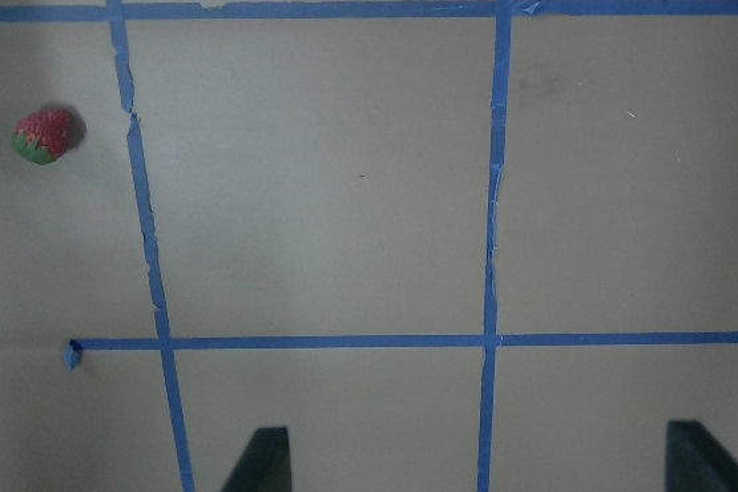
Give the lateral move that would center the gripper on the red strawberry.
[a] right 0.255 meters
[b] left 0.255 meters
[b] left 0.255 meters

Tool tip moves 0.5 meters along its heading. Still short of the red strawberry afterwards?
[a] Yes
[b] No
[b] No

